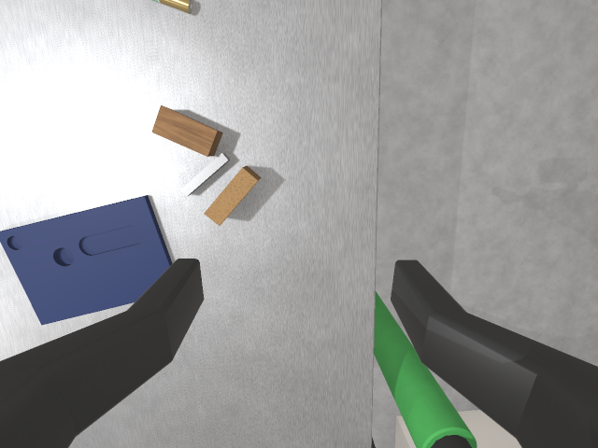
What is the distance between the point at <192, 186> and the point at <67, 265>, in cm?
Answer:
19.7 cm
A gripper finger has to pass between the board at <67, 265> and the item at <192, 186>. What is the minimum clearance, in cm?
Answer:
4.7 cm
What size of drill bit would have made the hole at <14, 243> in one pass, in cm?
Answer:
1.8 cm
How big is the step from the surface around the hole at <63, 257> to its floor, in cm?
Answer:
0.8 cm
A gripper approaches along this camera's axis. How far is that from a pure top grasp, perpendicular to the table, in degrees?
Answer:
14°
